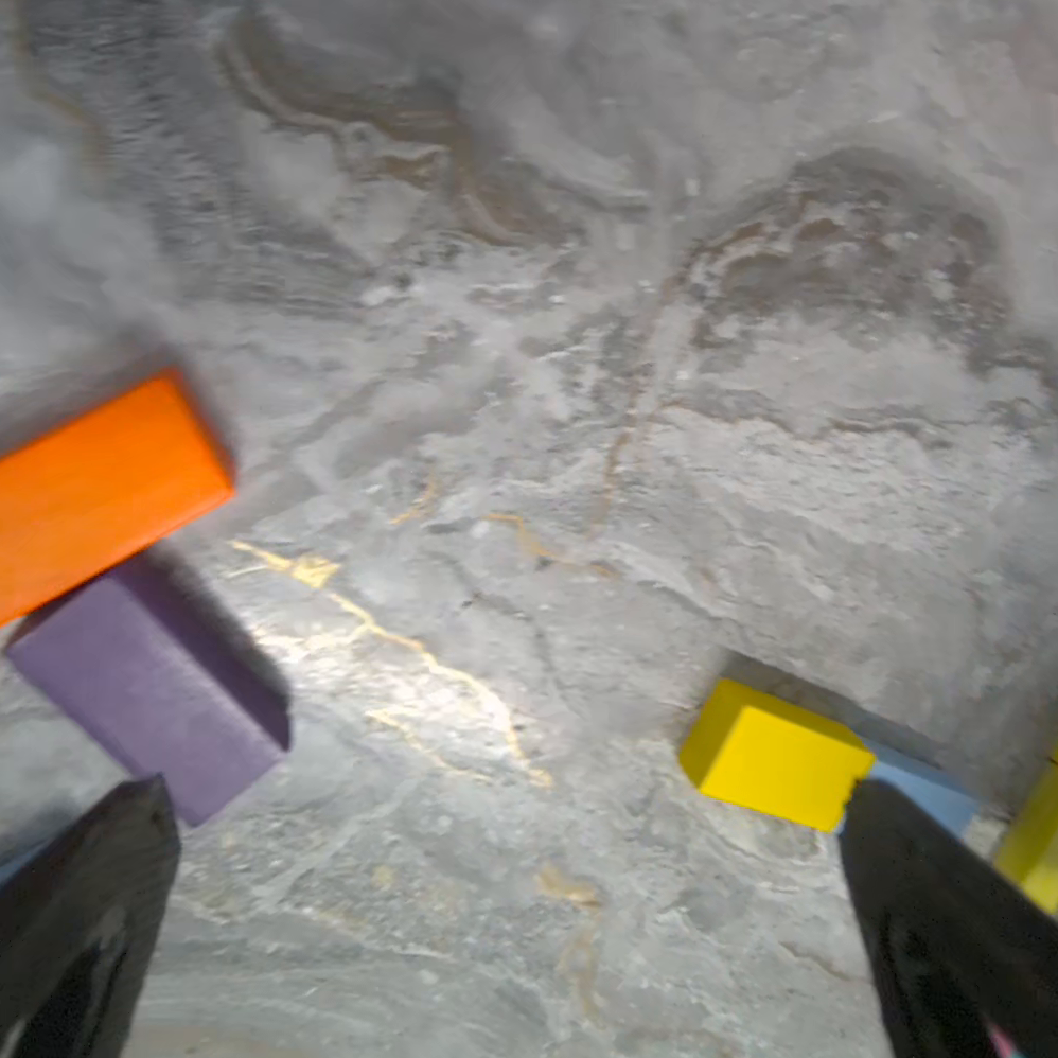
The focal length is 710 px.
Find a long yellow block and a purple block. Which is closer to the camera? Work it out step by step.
Long yellow block: pixel (766, 755), depth ~ 21.8 cm
Purple block: pixel (130, 662), depth ~ 15.7 cm
Comparison: 15.7 < 21.8
Answer: purple block
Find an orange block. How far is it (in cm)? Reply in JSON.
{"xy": [81, 498], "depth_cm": 14.7}
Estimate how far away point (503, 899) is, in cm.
22.1
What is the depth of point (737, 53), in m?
0.178
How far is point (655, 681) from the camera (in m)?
0.218
